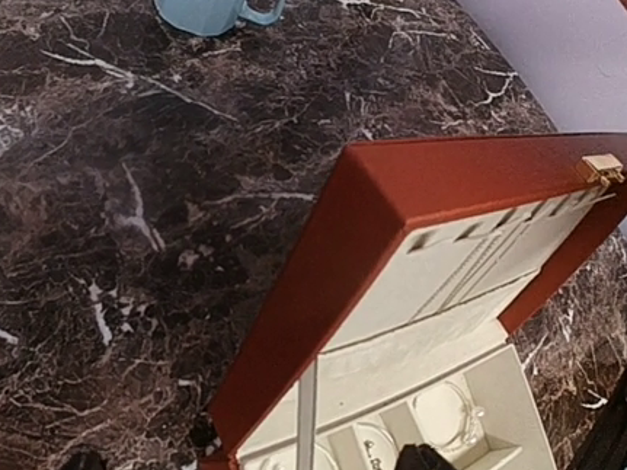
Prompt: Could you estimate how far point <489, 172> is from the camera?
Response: about 140 mm

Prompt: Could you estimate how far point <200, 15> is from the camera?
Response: about 400 mm

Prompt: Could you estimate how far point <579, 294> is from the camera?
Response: about 529 mm

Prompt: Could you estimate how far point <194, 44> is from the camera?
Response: about 412 mm

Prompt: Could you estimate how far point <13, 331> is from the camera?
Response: about 248 mm

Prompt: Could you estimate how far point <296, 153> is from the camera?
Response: about 410 mm

